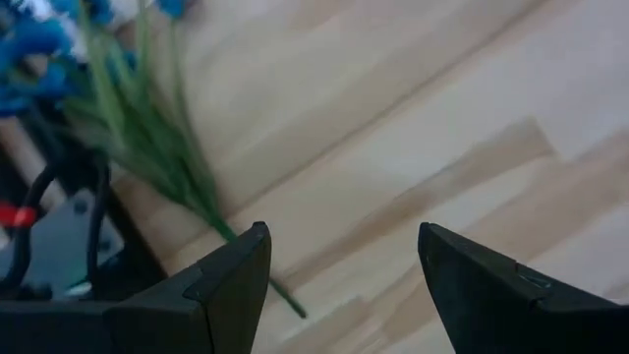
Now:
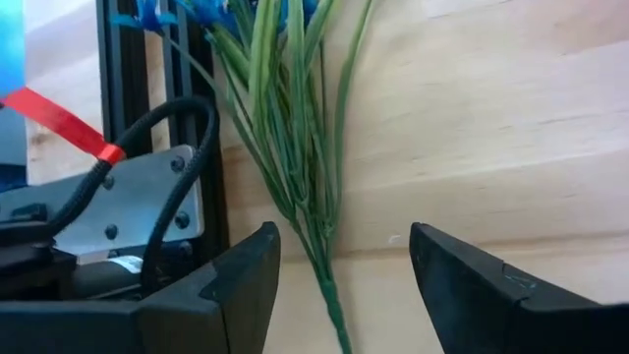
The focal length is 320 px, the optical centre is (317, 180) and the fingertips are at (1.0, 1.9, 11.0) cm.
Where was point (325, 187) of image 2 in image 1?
[199, 174]
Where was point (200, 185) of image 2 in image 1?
[109, 214]
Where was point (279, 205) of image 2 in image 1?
[173, 199]
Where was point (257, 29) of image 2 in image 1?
[100, 88]
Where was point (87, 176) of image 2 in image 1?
[16, 242]
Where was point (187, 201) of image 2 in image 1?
[103, 229]
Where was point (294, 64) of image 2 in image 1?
[137, 101]
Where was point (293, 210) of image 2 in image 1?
[182, 197]
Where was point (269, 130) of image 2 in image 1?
[143, 153]
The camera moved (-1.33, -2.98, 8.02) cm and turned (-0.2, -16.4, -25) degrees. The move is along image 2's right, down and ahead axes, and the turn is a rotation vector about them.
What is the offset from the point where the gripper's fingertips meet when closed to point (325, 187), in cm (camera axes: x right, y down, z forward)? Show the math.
Same point in image 1: (199, 174)
Lens distortion: small
Corrected for the turn = (199, 174) rotated by (0.2, 16.4, 25) degrees = (306, 146)
Shift in y = 146 - 187 = -41 px
Pixels from centre = 146 - 180 = -34 px
Depth = (focal length * move down - pixels from centre * move ahead) / shift = (320 * (-2.98) - (-34) * 8.02) / (-41) = (-953.6 - (-272.68)) / (-41) = -680.92 / (-41) = 16.6 cm
Right of the camera = (x - centre x) * depth / focal length = (325 - 317) * 16.6 / 320 = 0.4 cm
Down from the camera = (y - centre y) * depth / focal length = (187 - 180) * 16.6 / 320 = 0.4 cm
Offset = (right, down, depth) - fingertips = (0.4, 0.4, 16.6) - (1.0, 1.9, 11.0) = (-0.6, -1.5, 5.6) cm
Would the fingertips close on that exact spot? no
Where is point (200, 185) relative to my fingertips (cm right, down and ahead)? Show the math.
Same point in image 1: (109, 214)
Lens distortion: small
Corrected for the turn = (109, 214) rotated by (0.2, 16.4, 25) degrees = (224, 147)
Shift in y = 147 - 185 = -38 px
Pixels from centre = 147 - 180 = -33 px
Depth = (focal length * move down - pixels from centre * move ahead) / shift = (320 * (-2.98) - (-33) * 8.02) / (-38) = (-953.6 - (-264.66)) / (-38) = -688.94 / (-38) = 18.1 cm
Right of the camera = (x - centre x) * depth / focal length = (200 - 317) * 18.1 / 320 = -6.6 cm
Down from the camera = (y - centre y) * depth / focal length = (185 - 180) * 18.1 / 320 = 0.3 cm
Offset = (right, down, depth) - fingertips = (-6.6, 0.3, 18.1) - (1.0, 1.9, 11.0) = (-7.6, -1.6, 7.1) cm
Would the fingertips close on that exact spot? no
